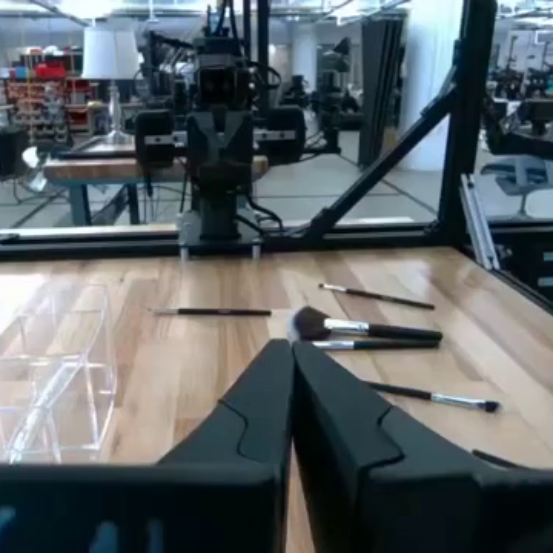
Input: distance from camera to the brush at (312, 323)?
Output: About 50.9 cm.
Input: Sideways move to line up with the brush at (312, 323), please.
Output: About 5.0 cm right, I think.
